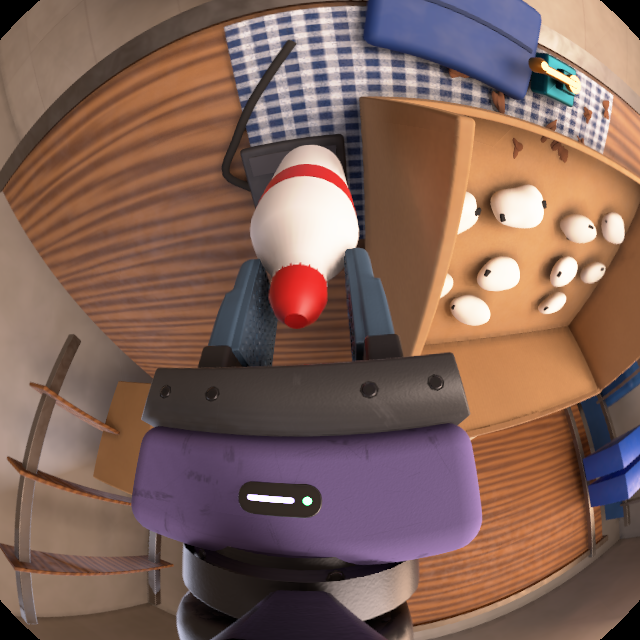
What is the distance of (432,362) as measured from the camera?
0.212ft

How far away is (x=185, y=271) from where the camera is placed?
58.1 cm

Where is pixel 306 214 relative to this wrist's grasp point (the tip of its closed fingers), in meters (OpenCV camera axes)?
(0.001, -0.024, -0.030)

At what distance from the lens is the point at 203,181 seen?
40.9cm

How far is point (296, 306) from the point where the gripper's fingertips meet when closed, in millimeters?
47

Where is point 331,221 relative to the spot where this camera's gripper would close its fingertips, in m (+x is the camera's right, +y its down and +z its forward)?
(0.011, -0.022, -0.027)

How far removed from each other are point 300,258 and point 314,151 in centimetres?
11.8

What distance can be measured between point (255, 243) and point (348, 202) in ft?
0.161

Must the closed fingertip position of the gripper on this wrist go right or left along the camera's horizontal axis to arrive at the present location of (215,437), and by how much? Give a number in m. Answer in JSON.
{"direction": "left", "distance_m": 0.021}

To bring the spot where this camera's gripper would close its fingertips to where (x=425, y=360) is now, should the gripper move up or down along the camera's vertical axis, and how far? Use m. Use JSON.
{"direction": "down", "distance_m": 0.030}

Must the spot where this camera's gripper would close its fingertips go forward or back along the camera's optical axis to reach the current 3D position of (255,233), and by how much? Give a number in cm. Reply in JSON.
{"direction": "back", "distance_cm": 1.8}

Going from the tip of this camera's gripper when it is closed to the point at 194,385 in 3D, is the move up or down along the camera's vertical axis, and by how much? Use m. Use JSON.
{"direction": "down", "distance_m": 0.039}

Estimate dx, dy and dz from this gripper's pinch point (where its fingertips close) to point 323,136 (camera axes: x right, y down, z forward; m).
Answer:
(0.012, -0.281, 0.216)

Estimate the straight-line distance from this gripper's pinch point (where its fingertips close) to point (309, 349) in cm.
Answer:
73.1

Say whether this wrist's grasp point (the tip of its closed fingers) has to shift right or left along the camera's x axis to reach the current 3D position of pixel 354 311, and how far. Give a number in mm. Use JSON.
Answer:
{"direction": "right", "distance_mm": 18}

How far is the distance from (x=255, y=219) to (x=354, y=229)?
0.048 meters

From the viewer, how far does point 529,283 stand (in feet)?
1.913

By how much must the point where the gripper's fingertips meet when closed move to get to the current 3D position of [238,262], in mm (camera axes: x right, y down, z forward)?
(-184, -115, 439)

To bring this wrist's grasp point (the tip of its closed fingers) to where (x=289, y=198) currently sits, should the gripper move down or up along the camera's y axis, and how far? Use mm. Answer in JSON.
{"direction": "up", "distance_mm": 34}

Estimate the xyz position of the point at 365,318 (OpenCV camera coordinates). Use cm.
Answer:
(1.5, -0.1, 8.5)
